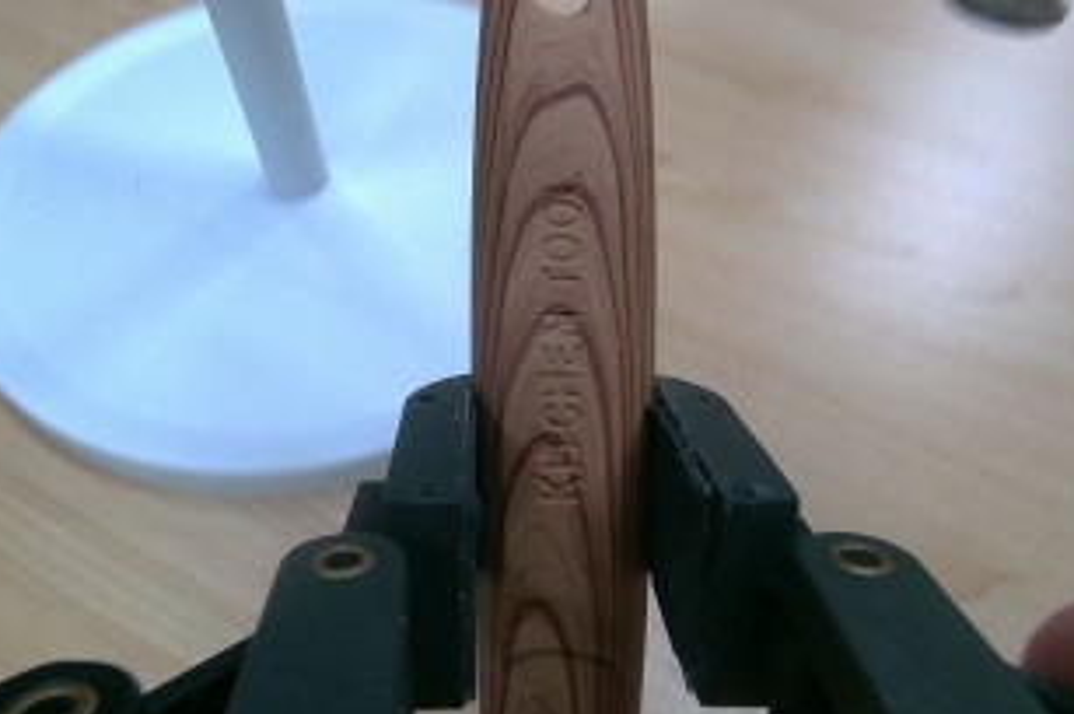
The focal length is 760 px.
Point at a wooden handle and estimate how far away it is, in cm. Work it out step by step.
Position in the image: (564, 250)
Endpoints: (474, 378), (652, 378)
Size in pixels = 652 - 474 = 178 px
Real size ≈ 2.3 cm
Distance = focal length * real size / size in pixels = 760 * 2.3 / 178 = 9.8 cm
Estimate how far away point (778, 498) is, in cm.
7.5
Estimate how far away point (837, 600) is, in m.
0.066
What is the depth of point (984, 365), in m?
0.218
